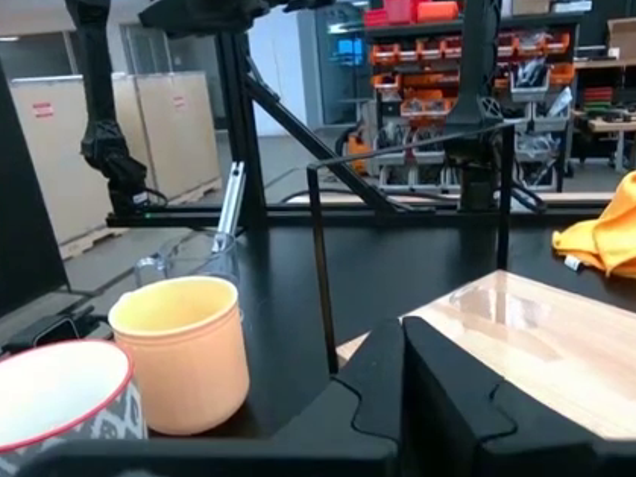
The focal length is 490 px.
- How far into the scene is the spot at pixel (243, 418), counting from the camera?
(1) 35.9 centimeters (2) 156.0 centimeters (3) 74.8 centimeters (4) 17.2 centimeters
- (1) 35.9 centimeters
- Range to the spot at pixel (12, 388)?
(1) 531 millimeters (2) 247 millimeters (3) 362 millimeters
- (2) 247 millimeters
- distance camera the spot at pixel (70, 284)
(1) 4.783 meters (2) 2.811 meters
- (2) 2.811 meters
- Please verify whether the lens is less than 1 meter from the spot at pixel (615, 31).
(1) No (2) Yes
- (1) No
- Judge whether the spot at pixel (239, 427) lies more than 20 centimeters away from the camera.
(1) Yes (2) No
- (1) Yes
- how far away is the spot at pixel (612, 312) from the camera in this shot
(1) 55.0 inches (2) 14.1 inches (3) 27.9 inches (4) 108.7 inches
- (2) 14.1 inches
